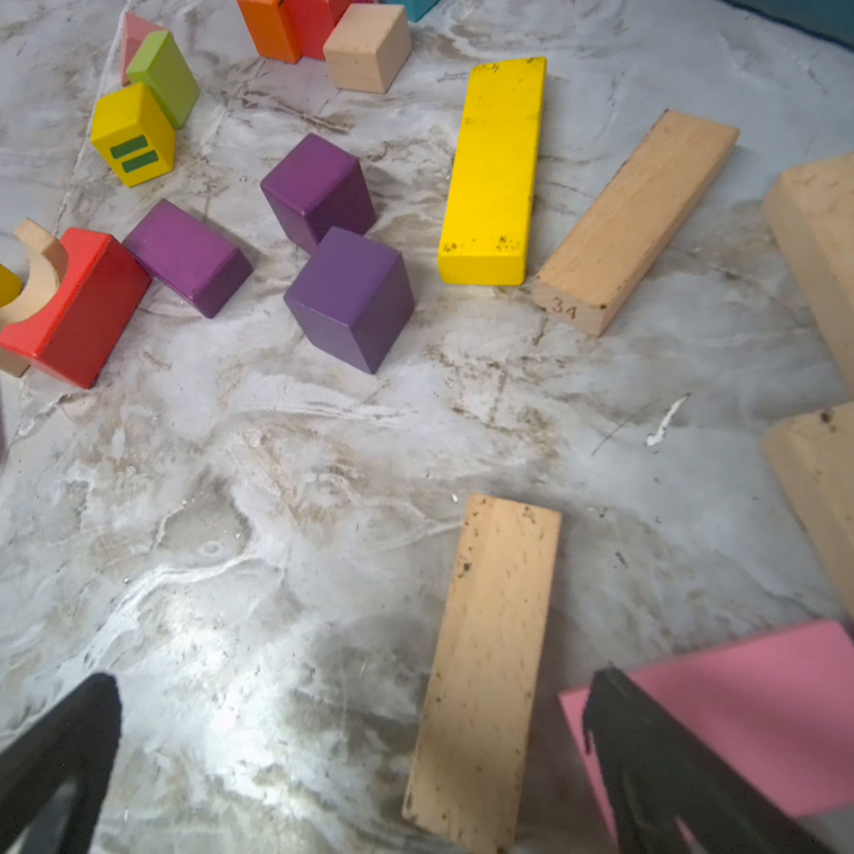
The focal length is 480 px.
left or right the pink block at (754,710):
right
